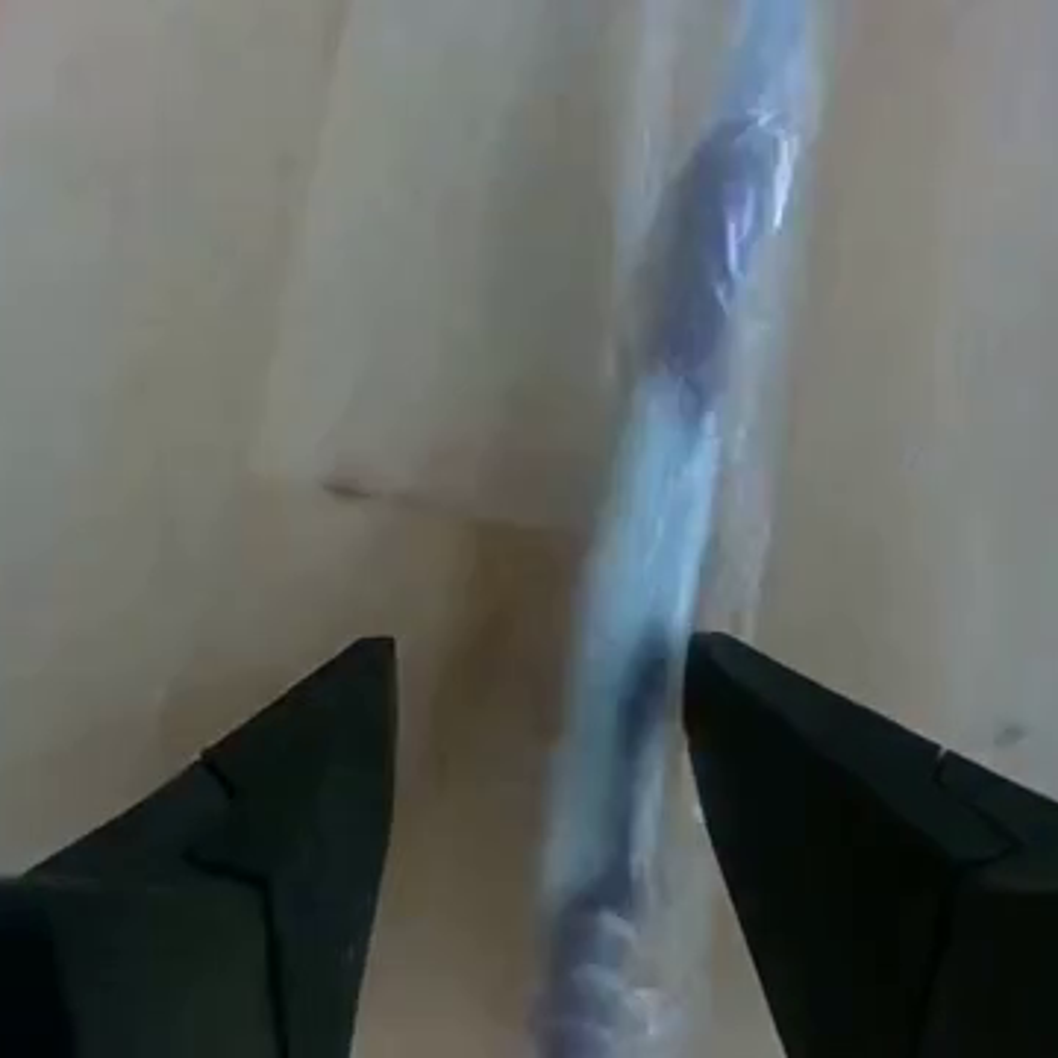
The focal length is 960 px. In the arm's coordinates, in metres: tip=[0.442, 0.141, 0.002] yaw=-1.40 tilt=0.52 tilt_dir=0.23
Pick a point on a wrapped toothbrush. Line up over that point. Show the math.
Wrapped toothbrush: pixel (668, 559)
Where the gripper would land: (560, 683)
Offset right in the picture ≈ 0.013 m
Offset up in the picture ≈ 0.014 m
Picture right, in the arm's axes = (cos(yaw), sin(yaw)) = (cos(-1.40), sin(-1.40)) = (0.170, -0.985)
Picture up, in the arm's axes = (-sin(yaw), cos(yaw)) = (0.985, 0.170)
Move = offset right × picture right + offset up × picture up = 0.013 × (0.170, -0.985) + 0.014 × (0.985, 0.170) = (0.016, -0.010) m
Goal = tip + move = (0.442, 0.141) + (0.016, -0.010) = (0.458, 0.131) m
Length of the move = √(0.016² + (-0.010)²) = 0.019 m
Already lined up (within 0.02 m)? 0.019 < 0.02, so yes
